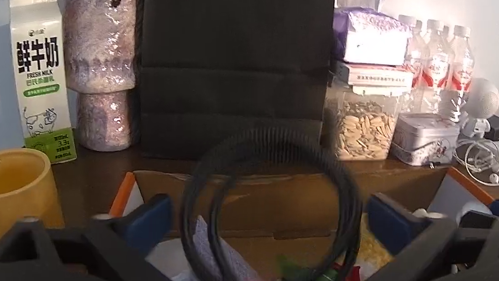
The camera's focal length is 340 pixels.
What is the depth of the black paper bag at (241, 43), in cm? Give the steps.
Actual size ~ 25.0 cm
Edge pixels: (142, 37), (330, 49)
Apparent size = sqrt((330 - 142)**2 + (49 - 37)**2) = 188 px
Distance from the camera = focal length * actual size / apparent size = 340 * 25.0 / 188 = 45.2 cm
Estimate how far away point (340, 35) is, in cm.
43.7
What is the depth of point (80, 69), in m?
0.405
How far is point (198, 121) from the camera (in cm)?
46.4
